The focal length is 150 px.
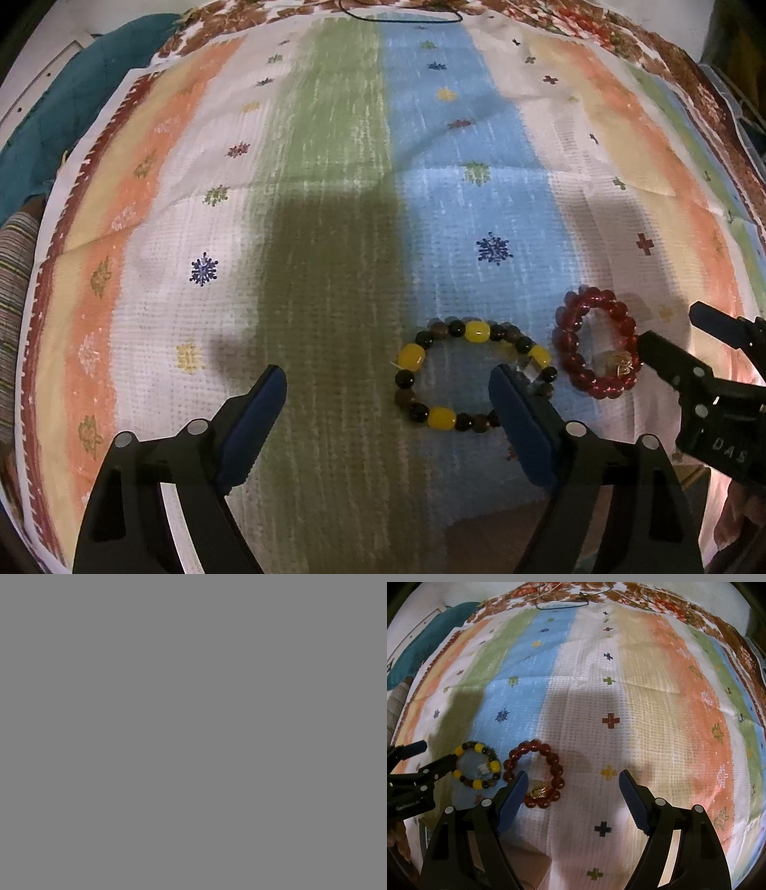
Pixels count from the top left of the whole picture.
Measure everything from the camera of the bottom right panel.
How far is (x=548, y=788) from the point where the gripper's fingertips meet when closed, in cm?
3.3

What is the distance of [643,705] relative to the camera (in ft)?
0.550

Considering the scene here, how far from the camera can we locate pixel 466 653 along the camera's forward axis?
0.874 ft

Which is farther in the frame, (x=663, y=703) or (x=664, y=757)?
(x=663, y=703)

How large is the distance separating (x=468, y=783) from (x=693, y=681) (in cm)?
39.0

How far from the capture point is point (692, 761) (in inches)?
5.47

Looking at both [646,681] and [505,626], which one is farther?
[505,626]

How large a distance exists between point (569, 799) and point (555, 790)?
0.66 inches

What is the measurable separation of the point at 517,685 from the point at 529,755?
111mm

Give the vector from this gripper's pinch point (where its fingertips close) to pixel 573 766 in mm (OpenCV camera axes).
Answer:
(-4, -7, 18)

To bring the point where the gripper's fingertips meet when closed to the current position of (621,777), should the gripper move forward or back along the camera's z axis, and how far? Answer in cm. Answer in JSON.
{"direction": "back", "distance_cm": 1.9}

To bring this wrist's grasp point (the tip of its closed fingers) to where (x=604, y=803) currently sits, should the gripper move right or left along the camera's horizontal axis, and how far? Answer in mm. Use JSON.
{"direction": "right", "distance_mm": 27}

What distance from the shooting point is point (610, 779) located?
139mm

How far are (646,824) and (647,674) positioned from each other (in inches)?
8.03

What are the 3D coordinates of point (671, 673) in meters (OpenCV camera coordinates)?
(0.163, -0.108, 0.192)

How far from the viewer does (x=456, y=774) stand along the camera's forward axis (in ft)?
0.466

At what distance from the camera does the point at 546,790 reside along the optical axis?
135 mm

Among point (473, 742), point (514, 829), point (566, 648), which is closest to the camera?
point (514, 829)

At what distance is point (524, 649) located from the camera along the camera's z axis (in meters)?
0.236

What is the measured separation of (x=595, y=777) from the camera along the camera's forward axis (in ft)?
0.461

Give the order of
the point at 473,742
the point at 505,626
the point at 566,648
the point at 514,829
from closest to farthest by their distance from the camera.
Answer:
1. the point at 514,829
2. the point at 473,742
3. the point at 566,648
4. the point at 505,626

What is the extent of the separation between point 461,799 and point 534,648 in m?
0.279

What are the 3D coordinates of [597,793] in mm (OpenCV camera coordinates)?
(21, 55, 134)

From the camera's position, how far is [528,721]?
0.171 meters

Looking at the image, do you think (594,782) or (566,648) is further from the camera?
(566,648)

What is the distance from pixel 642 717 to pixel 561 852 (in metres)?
0.175

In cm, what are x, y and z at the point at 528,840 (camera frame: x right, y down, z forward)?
(-5.1, 11.0, 12.0)
